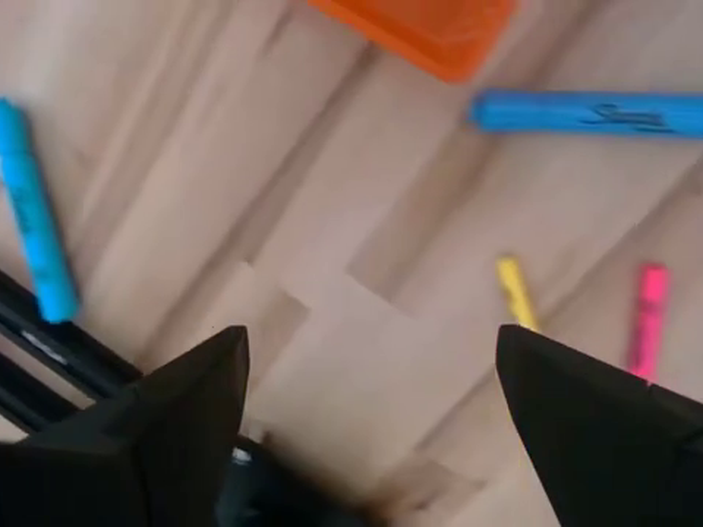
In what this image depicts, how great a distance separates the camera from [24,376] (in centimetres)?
27.8

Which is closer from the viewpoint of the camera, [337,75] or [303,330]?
[337,75]

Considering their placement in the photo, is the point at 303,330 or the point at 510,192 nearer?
the point at 510,192

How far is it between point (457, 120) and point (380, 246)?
0.068 metres

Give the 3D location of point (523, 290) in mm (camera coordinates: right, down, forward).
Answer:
(81, 13, 227)

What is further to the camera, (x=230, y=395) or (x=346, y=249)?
(x=346, y=249)

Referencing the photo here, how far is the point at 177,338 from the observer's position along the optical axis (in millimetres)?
268

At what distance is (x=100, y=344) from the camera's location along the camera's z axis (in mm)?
277

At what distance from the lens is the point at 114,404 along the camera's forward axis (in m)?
0.067

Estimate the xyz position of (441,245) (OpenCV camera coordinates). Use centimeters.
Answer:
(4.3, -0.9, 23.1)

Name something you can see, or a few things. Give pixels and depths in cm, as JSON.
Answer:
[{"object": "cyan marker", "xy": [27, 210], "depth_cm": 24.4}]

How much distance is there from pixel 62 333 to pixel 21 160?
0.326 ft

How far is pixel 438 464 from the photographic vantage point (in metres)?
0.267

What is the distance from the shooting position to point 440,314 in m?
0.241

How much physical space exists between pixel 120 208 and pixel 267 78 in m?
0.107

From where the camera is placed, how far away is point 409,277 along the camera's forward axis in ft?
0.782

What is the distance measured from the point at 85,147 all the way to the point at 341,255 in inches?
5.81

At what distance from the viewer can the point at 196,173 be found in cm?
24.0
